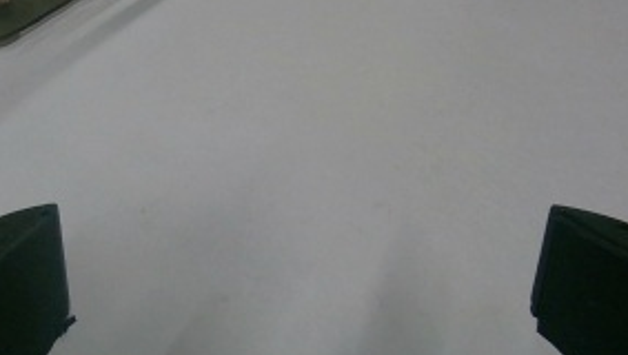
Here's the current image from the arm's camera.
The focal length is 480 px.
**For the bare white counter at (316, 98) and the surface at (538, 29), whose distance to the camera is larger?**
surface at (538, 29)

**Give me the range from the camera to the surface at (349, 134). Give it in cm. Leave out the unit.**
18.8

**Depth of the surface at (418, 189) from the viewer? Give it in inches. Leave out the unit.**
6.9

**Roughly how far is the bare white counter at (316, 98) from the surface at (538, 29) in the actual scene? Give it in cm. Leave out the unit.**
13.8

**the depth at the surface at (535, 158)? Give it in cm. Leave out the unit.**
19.8

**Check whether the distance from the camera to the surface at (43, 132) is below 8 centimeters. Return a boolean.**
False

